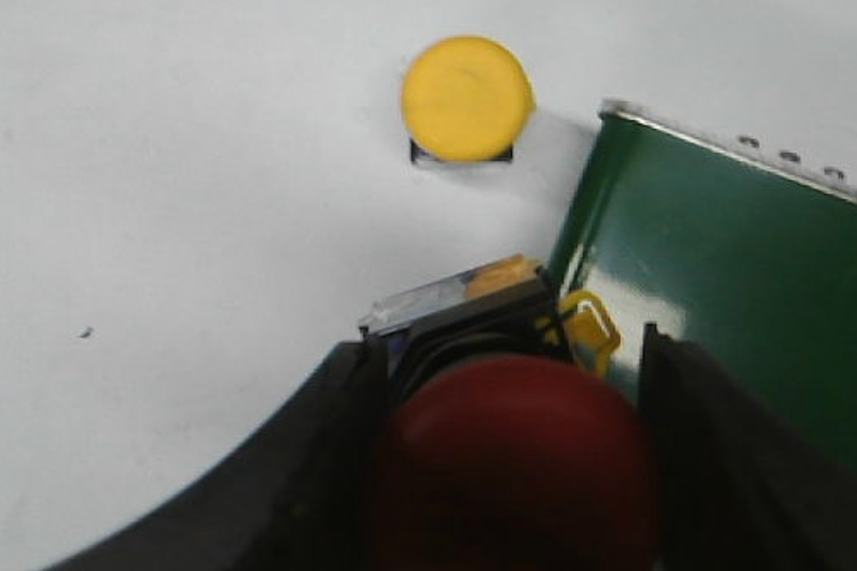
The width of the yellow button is 3.8 centimetres.
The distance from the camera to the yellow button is 24.5 centimetres.
